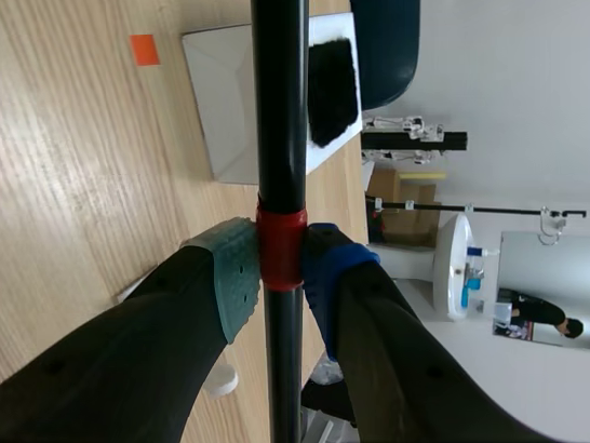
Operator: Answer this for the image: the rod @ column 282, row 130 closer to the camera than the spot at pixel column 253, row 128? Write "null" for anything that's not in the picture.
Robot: yes
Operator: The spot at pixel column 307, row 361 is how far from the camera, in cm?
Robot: about 55.7 cm
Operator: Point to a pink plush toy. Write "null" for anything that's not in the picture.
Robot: null
